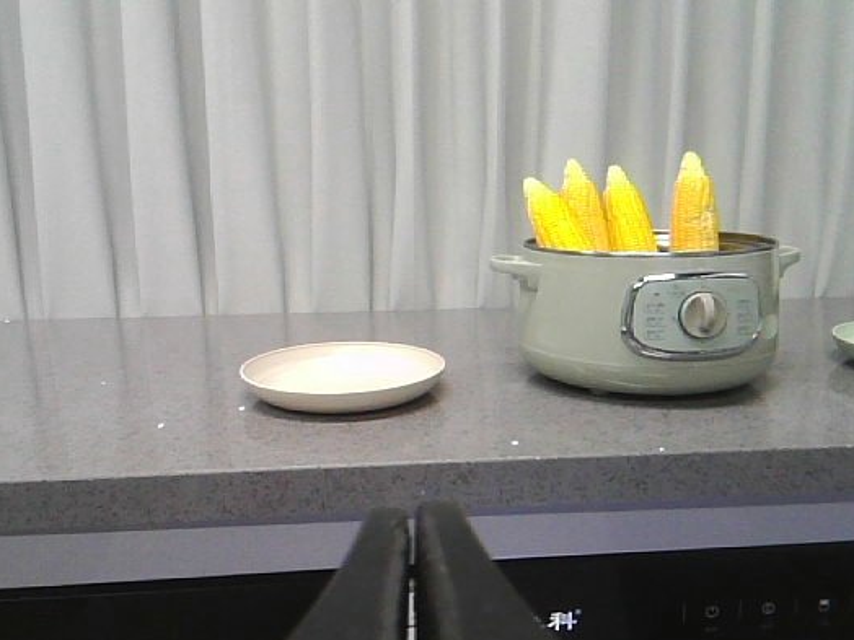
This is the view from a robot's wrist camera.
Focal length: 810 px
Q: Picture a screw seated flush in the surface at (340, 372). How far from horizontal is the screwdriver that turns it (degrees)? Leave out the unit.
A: 85
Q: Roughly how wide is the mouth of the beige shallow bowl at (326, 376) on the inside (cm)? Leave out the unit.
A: 18.3
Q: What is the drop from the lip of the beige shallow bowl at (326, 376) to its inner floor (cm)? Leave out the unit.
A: 2.1
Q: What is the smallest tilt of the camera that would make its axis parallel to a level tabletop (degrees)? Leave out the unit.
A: 12
